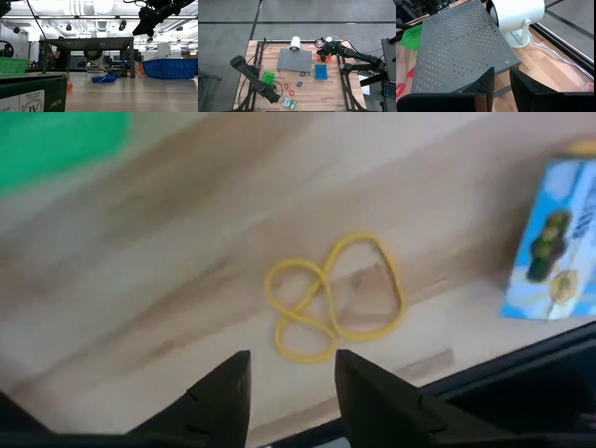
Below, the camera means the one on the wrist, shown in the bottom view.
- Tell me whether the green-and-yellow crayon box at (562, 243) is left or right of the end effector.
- Right.
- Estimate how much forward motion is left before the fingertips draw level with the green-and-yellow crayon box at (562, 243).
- 1.7 in.
